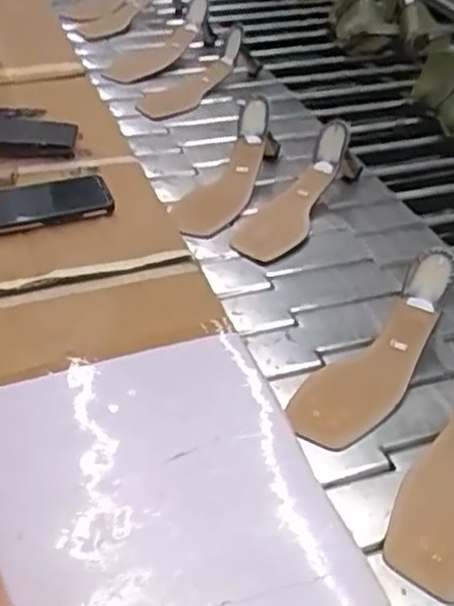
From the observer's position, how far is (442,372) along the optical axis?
2.077 ft

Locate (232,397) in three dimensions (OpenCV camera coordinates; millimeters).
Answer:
(4, 76, 532)

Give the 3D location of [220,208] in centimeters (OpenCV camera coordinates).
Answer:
(-0.7, -10.5, 81.2)

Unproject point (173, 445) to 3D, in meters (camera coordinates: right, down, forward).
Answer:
(-0.040, 0.108, 0.499)

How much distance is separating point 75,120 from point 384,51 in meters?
0.585

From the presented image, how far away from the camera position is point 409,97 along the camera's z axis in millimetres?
1120

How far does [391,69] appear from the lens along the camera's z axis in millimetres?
1208

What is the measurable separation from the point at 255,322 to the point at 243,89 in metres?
0.543

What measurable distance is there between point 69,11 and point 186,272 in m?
0.940

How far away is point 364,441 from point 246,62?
2.582ft

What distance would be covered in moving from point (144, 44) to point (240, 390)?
0.931 meters

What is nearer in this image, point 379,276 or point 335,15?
point 379,276

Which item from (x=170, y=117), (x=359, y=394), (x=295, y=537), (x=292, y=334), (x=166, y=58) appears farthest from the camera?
(x=166, y=58)

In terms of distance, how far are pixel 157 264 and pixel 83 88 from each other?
0.450 m

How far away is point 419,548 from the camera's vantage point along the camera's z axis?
47.2 centimetres

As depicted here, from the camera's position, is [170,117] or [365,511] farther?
[170,117]

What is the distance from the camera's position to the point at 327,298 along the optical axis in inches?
28.00

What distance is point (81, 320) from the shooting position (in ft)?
1.988

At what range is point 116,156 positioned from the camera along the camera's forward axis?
2.771ft

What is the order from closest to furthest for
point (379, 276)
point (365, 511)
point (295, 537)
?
point (295, 537) → point (365, 511) → point (379, 276)

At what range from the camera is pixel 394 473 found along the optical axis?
1.753 ft

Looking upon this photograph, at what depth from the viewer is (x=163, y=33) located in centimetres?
128.2

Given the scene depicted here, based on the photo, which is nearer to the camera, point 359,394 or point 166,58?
point 359,394
